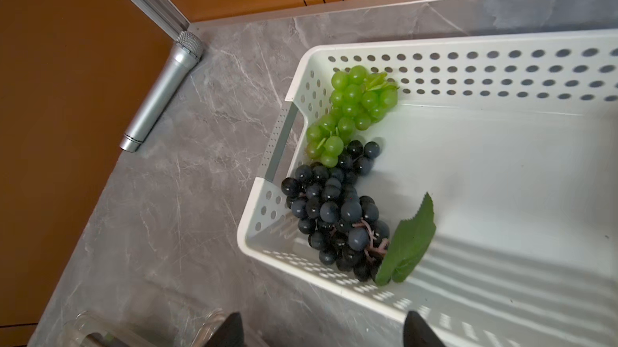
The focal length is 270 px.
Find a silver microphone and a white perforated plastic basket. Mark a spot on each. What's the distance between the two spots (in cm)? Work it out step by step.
Silver microphone: at (185, 55), depth ~ 48.5 cm
White perforated plastic basket: at (540, 129), depth ~ 24.9 cm
Offset across the image ~ 48.3 cm
Depth offset = 48.5 - 24.9 = 23.6 cm
Distance = sqrt(offset across the image**2 + depth offset**2) = sqrt(48.3**2 + 23.6**2) = 53.8 cm
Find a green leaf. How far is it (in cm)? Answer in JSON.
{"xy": [408, 242], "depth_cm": 20.4}
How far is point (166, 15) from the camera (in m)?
0.588
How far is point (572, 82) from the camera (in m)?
0.217
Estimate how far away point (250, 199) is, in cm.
25.3
